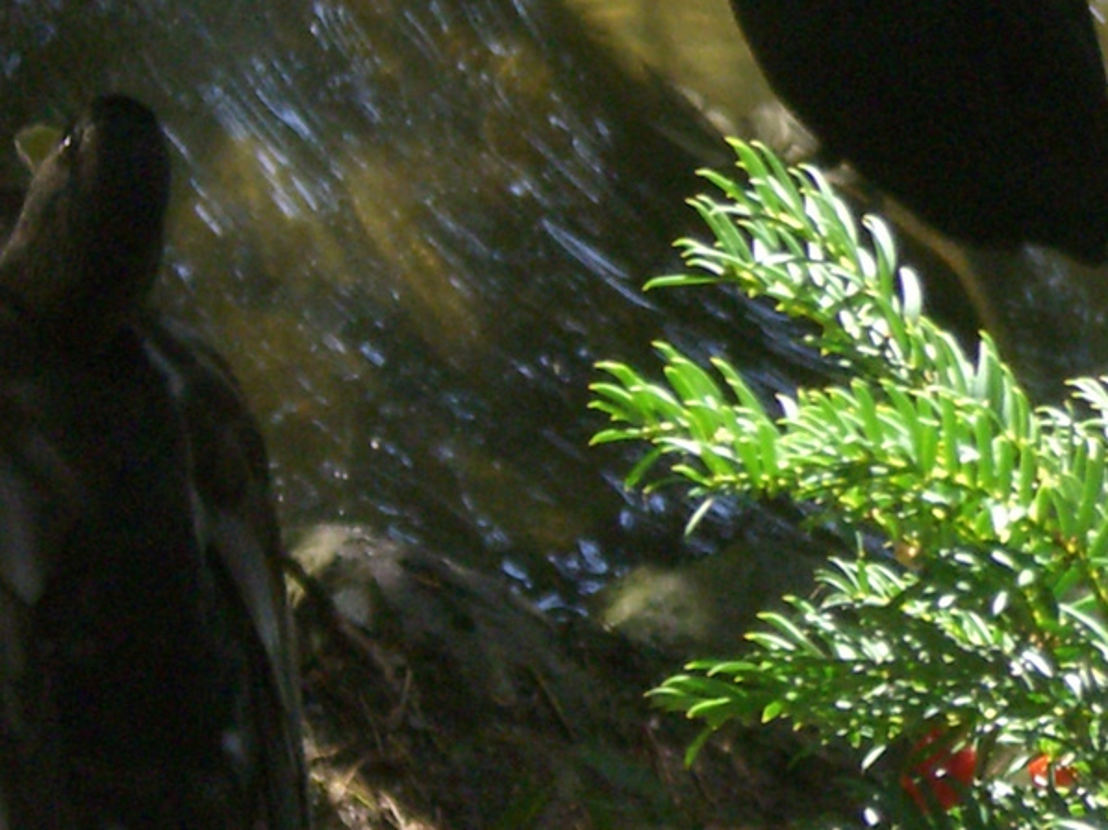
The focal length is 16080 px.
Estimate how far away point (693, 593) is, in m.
3.12
